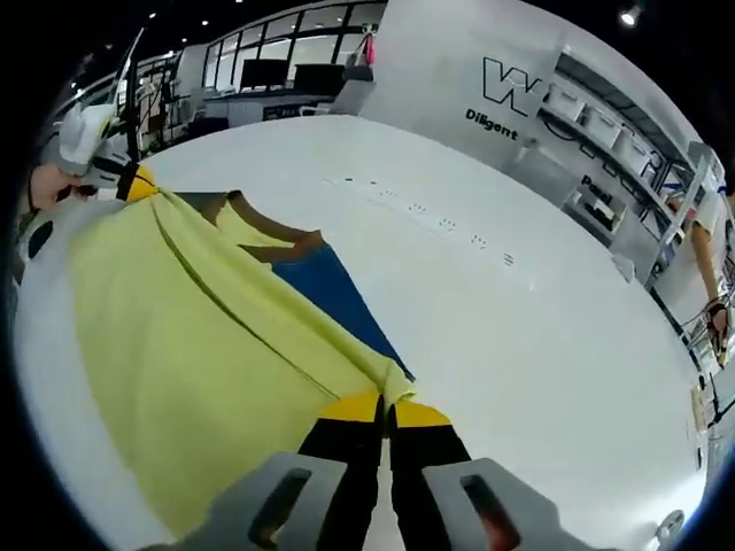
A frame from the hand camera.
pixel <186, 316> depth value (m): 0.121
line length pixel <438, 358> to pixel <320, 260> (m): 0.112
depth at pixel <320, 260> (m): 0.182
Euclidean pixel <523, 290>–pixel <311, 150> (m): 0.395
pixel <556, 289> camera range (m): 0.250
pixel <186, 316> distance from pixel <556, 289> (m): 0.373
